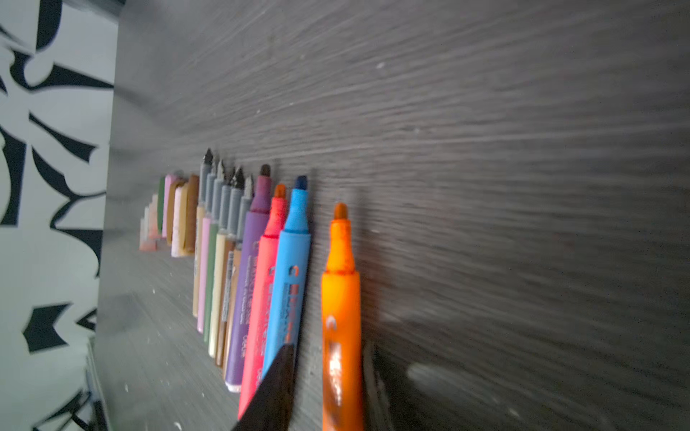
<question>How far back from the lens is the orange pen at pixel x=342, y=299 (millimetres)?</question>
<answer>89 millimetres</answer>
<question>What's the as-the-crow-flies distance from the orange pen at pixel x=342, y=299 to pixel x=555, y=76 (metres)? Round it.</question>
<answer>0.09 metres</answer>
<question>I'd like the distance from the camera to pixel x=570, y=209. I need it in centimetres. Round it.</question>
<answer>6 centimetres</answer>
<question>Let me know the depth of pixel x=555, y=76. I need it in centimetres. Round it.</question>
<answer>7 centimetres</answer>
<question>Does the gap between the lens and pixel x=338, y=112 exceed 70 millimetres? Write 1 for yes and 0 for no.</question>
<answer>1</answer>
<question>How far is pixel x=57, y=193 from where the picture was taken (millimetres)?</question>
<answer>536 millimetres</answer>
